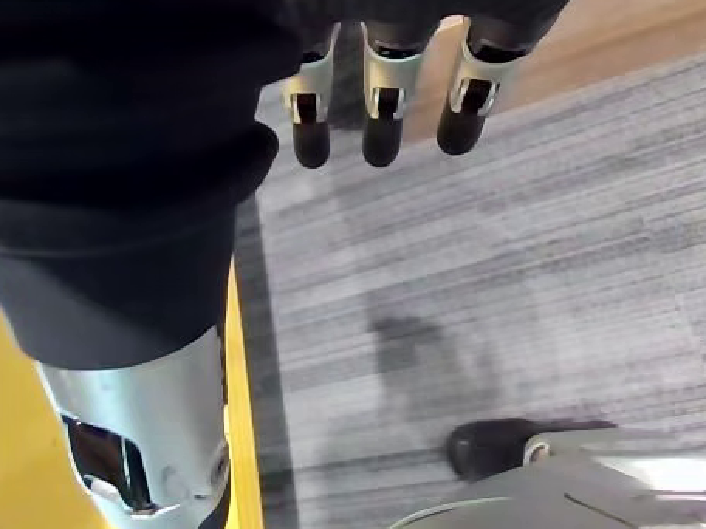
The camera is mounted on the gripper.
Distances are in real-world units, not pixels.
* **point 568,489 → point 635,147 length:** 539 mm
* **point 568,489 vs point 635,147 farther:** point 635,147
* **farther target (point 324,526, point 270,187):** point 270,187
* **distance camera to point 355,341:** 641 mm
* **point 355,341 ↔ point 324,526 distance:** 236 mm
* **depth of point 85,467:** 78 mm
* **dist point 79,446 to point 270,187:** 680 mm
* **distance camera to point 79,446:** 74 mm
